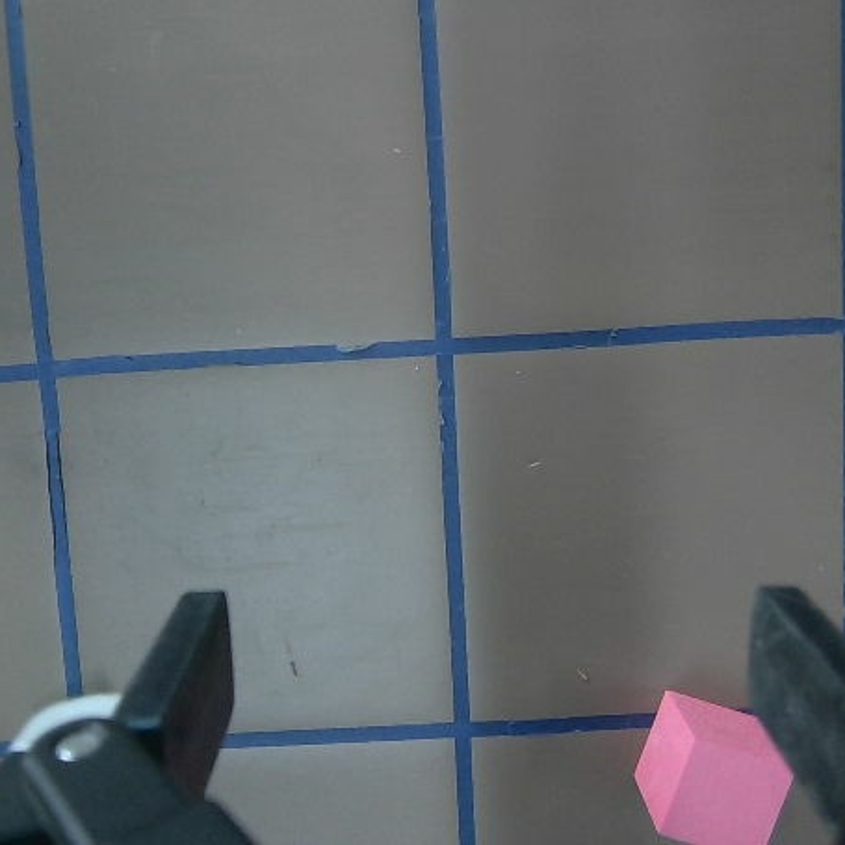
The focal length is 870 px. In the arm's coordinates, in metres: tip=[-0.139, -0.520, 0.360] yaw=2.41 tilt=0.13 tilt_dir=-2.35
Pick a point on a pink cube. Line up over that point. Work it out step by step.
Pink cube: at (712, 769)
Going straight down, the gripper lands at: (457, 417)
Gap right in the image ≈ 0.132 m
Gap up in the image ≈ -0.183 m
Image right, in the arm's axes = (cos(yaw), sin(yaw)) = (cos(2.41), sin(2.41)) = (-0.744, 0.668)
Image up, in the arm's axes = (-sin(yaw), cos(yaw)) = (-0.668, -0.744)
Move = gap right × image right + gap up × image up = 0.132 × (-0.744, 0.668) + (-0.183) × (-0.668, -0.744) = (0.024, 0.224) m
Goal = tip + move = (-0.139, -0.520) + (0.024, 0.224) = (-0.115, -0.296) m
Distance to move = √(0.024² + 0.224²) = 0.225 m
Lined up before the move (within 0.02 m)? 0.225 ≥ 0.02, so no
